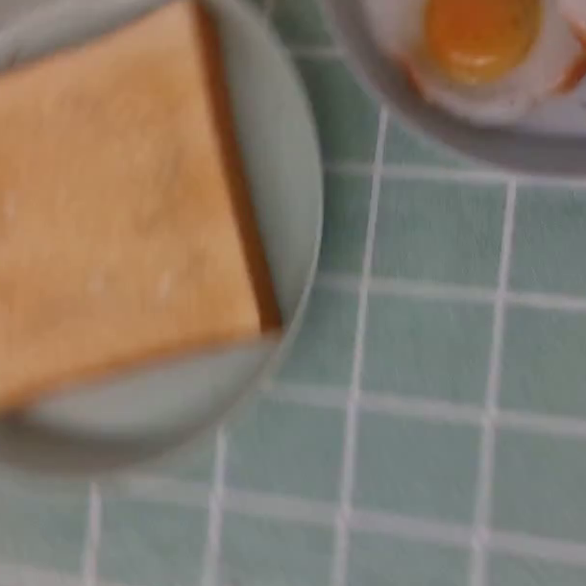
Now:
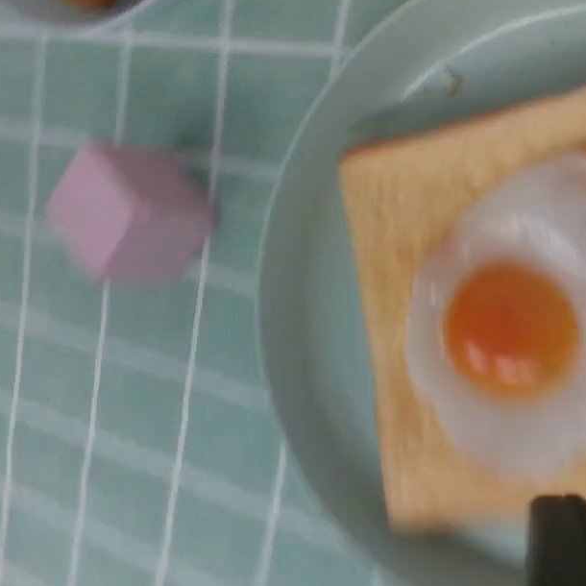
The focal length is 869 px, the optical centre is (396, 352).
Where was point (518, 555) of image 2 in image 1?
[87, 420]
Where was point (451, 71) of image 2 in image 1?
[9, 46]
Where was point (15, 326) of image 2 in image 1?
out of view
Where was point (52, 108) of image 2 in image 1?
out of view
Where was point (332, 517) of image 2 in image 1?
out of view
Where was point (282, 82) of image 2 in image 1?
out of view
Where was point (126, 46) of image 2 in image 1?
out of view
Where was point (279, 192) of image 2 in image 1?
out of view
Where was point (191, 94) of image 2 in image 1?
out of view
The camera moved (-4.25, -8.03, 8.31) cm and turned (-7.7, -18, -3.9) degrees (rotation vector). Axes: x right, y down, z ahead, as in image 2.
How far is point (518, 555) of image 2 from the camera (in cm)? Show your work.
Same point in image 1: (87, 420)
Lens distortion: small
Corrected for the turn = (87, 420) rotated by (7.7, 18, 3.9) degrees = (373, 291)
Disparity in y = 291 - 555 = -264 px
Pixels from centre = 291 - 352 = -61 px
Depth = (focal length × move down - pixels from centre × move ahead) / disparity = (869 × (-8.03) - (-61) × 8.31) / (-264) = (-6978.07 - (-506.91)) / (-264) = -6471.16 / (-264) = 24.5 cm
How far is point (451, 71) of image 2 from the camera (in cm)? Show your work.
Same point in image 1: (9, 46)
Lens distortion: small
Corrected for the turn = (9, 46) rotated by (7.7, 18, 3.9) degrees = (316, -78)
Disparity in y = -78 - 71 = -149 px
Pixels from centre = -78 - 352 = -430 px
Depth = (focal length × move down - pixels from centre × move ahead) / disparity = (869 × (-8.03) - (-430) × 8.31) / (-149) = (-6978.07 - (-3573.3)) / (-149) = -3404.77 / (-149) = 22.9 cm
